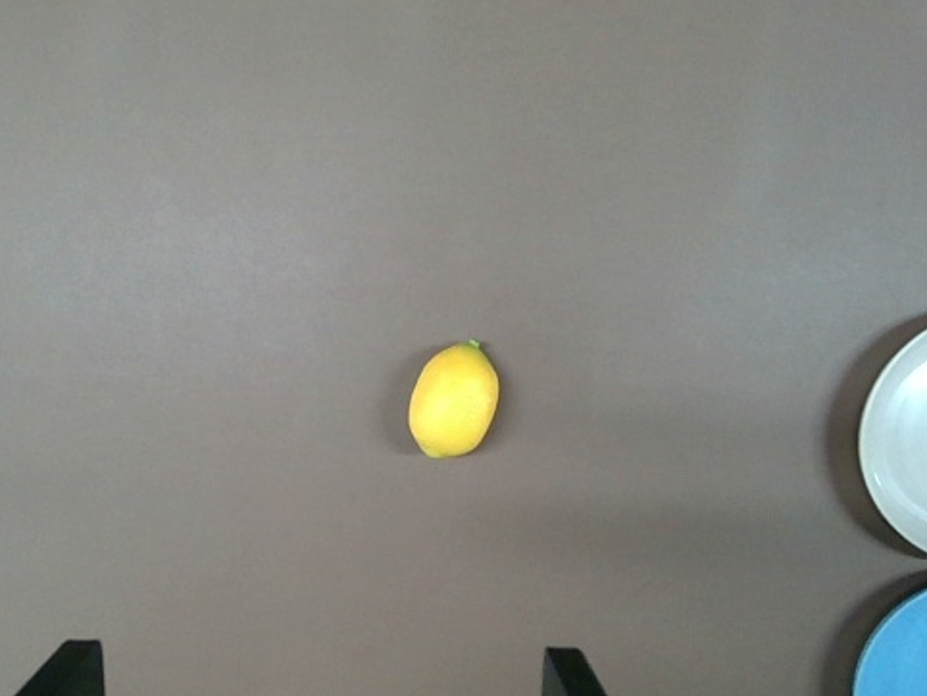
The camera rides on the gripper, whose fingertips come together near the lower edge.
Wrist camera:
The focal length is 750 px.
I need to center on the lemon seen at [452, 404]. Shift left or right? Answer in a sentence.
For alignment with the lemon seen at [452, 404], the direction of travel is right.
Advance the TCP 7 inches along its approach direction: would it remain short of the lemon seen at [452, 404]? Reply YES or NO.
YES
